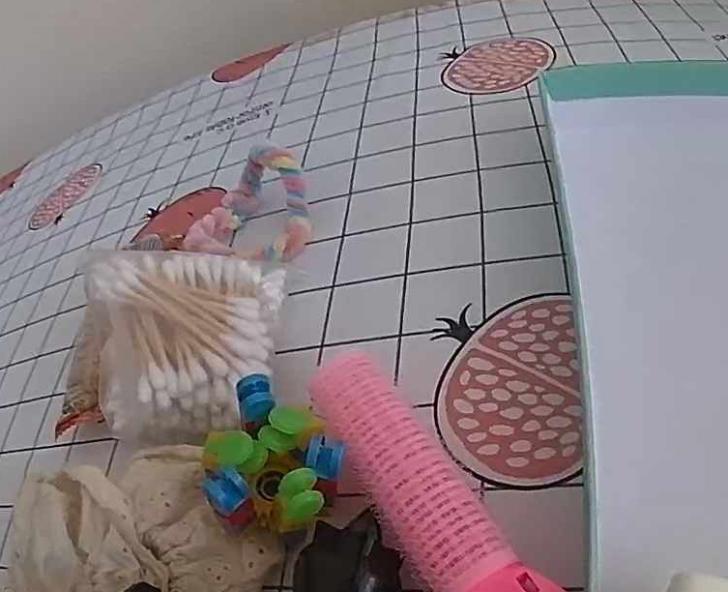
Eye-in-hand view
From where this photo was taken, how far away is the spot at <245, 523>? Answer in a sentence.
The spot at <245, 523> is at a depth of 15 centimetres.
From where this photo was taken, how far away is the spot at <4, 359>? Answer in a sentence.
Seen from the camera, the spot at <4, 359> lies at a depth of 31 centimetres.
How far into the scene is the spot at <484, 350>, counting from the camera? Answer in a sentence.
From where the picture was taken, the spot at <484, 350> is about 19 centimetres away.
